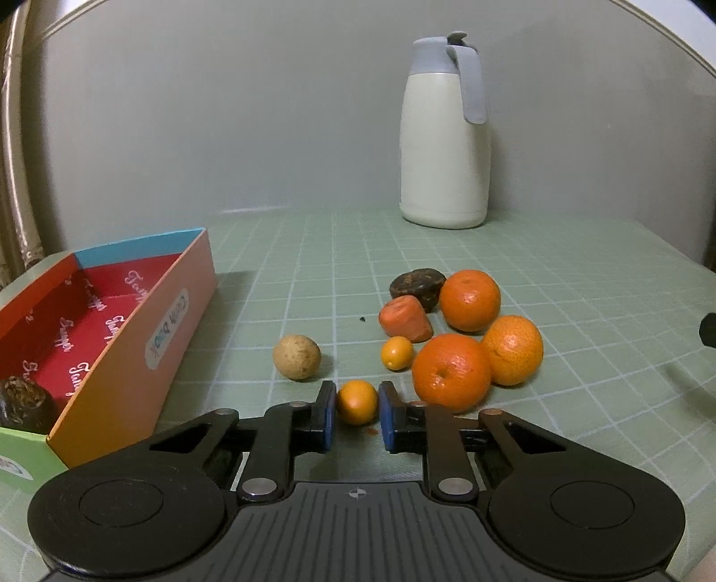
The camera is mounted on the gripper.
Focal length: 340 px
Q: Say the depth of the tan round fruit at pixel [296, 357]. [inches] Just the number.
A: 6.9
Q: I need the width of the reddish chunk. [inches] Just the number.
A: 1.1
Q: camera to the small orange kumquat distance pls
[inches] Just the number.
A: 5.5
Q: How far is the dark brown fruit at pixel [417, 282] away from the small orange kumquat at pixel [357, 402]? [inches] Just the number.
A: 4.8
Q: how wide the tan round fruit at pixel [296, 357] is? [inches] Just the number.
A: 1.1
